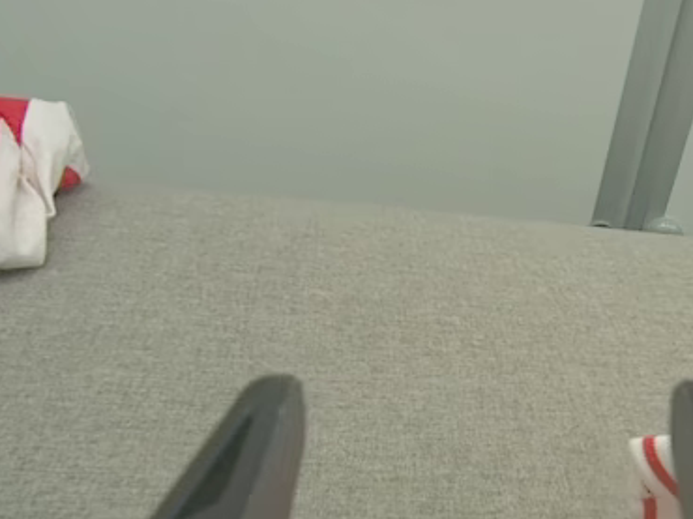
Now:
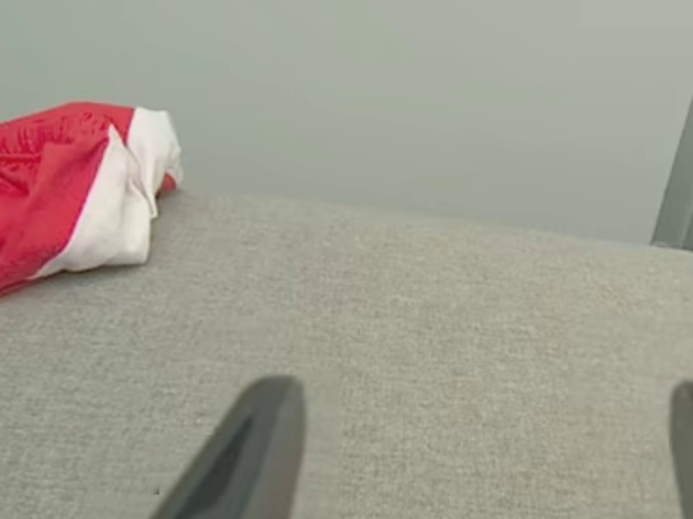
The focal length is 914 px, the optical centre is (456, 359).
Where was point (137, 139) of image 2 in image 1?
[31, 133]
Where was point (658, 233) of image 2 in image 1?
[598, 212]
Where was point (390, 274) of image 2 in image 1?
[308, 267]
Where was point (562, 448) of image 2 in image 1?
[488, 446]
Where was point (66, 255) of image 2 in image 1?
out of view
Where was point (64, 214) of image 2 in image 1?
out of view
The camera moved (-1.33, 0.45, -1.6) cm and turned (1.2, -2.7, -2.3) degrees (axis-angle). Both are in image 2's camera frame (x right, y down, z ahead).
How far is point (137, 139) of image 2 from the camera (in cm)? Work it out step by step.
Match in image 1: (31, 133)
Lens distortion: small
Without the rotation = (31, 133) rotated by (-1.2, 2.7, 2.3) degrees = (93, 142)
Parallax in x = 93 - 137 = -44 px
Pixels from centre = 93 - 456 = -363 px
Depth = (focal length * move right - pixels from centre * move ahead) / parallax = (914 * (-1.33) - (-363) * (-1.6)) / (-44) = (-1215.62 - 580.8) / (-44) = -1796.42 / (-44) = 40.8 cm
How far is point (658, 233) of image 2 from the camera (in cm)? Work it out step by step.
Match in image 1: (598, 212)
Lens distortion: small
Without the rotation = (598, 212) rotated by (-1.2, 2.7, 2.3) degrees = (647, 237)
Parallax in x = 647 - 658 = -11 px
Pixels from centre = 647 - 456 = 191 px
Depth = (focal length * move right - pixels from centre * move ahead) / parallax = (914 * (-1.33) - 191 * (-1.6)) / (-11) = (-1215.62 - (-305.6)) / (-11) = -910.02 / (-11) = 82.7 cm
